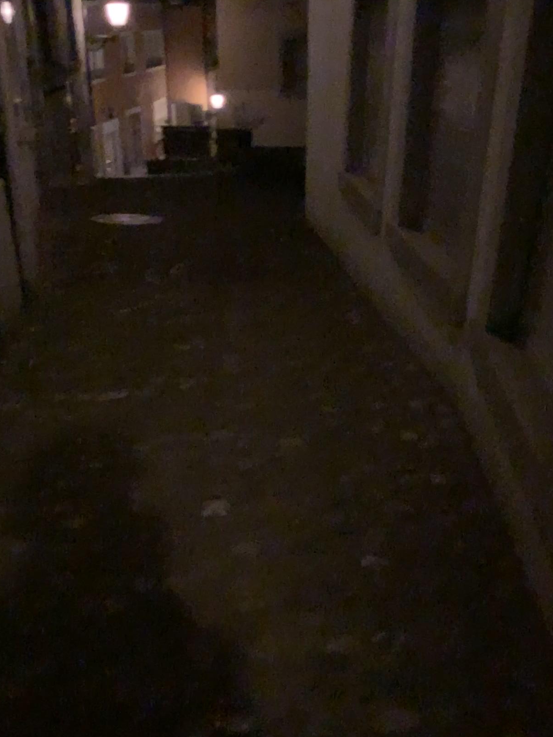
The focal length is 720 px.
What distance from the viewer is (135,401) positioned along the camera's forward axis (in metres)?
3.16

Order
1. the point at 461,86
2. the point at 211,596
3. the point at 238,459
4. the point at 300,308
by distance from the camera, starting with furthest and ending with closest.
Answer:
the point at 300,308, the point at 461,86, the point at 238,459, the point at 211,596

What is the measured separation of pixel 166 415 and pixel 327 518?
1.00 m

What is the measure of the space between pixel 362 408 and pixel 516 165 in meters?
1.22

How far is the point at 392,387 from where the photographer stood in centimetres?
328

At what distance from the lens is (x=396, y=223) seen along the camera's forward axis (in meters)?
3.86

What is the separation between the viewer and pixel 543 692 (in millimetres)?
1621

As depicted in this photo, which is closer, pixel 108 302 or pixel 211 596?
pixel 211 596

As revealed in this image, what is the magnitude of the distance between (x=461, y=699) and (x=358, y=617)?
13.4 inches

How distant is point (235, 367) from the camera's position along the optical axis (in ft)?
11.6

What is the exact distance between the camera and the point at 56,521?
2.30 metres

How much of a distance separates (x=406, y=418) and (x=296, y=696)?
5.01 ft

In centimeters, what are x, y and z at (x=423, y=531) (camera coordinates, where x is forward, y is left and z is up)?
(224, -46, -51)

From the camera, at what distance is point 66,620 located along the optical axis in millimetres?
1884

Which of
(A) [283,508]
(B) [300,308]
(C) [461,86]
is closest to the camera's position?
(A) [283,508]

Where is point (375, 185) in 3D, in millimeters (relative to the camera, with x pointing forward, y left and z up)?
(4345, -605, 1116)

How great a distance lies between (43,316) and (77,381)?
1007 millimetres

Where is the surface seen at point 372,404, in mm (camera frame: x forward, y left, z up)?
(3125, -419, -160)

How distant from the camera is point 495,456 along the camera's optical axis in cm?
231

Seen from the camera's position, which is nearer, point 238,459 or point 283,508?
point 283,508

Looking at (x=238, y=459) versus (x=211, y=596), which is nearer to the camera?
(x=211, y=596)

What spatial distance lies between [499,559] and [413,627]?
0.41 meters

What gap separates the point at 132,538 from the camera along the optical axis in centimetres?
222
